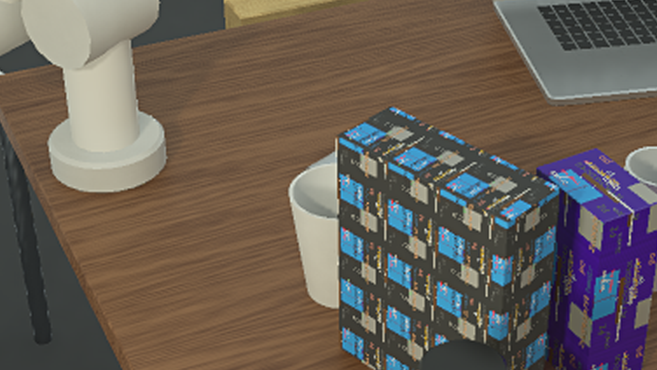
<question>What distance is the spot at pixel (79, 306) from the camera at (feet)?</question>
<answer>Roughly 7.8 feet.</answer>
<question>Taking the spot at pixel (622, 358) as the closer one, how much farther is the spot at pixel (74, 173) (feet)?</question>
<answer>It's 0.8 feet deeper.</answer>
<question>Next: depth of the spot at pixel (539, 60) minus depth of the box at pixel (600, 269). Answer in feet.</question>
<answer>Just about 1.7 feet.</answer>
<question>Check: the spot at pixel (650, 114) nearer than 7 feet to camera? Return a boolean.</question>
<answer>True</answer>
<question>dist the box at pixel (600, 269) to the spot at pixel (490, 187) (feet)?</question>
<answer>I'd say 0.4 feet.</answer>
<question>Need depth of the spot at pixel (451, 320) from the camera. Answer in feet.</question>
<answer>3.5 feet, roughly.</answer>
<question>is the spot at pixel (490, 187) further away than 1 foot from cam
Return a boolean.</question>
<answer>True</answer>
